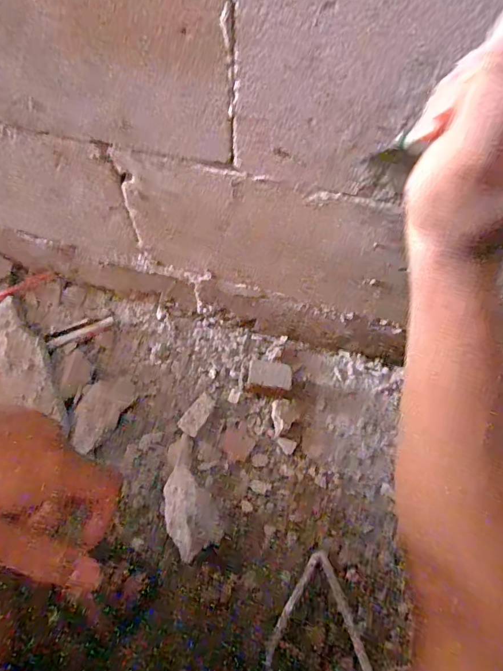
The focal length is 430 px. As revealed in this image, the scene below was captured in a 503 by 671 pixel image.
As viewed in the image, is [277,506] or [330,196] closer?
[330,196]

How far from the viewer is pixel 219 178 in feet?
1.314

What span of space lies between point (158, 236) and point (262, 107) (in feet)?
0.797

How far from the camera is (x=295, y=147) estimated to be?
34.7 centimetres

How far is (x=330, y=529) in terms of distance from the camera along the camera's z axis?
61.6cm

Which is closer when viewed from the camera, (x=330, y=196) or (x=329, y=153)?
(x=329, y=153)

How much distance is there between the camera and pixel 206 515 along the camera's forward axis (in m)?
0.622

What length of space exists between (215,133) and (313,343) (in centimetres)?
41.5

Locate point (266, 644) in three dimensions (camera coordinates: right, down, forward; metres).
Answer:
(0.017, 0.398, 0.566)

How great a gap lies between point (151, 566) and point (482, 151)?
2.021 ft

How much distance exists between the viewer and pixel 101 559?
1.880ft

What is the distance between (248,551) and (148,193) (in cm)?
49.4

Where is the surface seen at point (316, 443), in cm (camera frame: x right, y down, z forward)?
(9.5, 16.2, 65.7)

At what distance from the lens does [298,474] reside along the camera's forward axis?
2.105 feet

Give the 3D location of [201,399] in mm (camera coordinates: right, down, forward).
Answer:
(-80, 99, 669)

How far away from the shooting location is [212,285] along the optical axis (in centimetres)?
59.3

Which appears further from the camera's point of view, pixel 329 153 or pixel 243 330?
pixel 243 330

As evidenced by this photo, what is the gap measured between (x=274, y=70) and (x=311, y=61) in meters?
0.026

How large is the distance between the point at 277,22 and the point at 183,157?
0.152 meters

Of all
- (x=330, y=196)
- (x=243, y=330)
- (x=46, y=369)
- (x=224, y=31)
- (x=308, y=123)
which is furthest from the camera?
(x=243, y=330)

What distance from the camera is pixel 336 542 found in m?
0.608

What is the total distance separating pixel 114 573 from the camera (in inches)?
22.49

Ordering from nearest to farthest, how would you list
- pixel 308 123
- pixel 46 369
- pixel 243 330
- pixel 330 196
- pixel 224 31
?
pixel 224 31 < pixel 308 123 < pixel 330 196 < pixel 46 369 < pixel 243 330
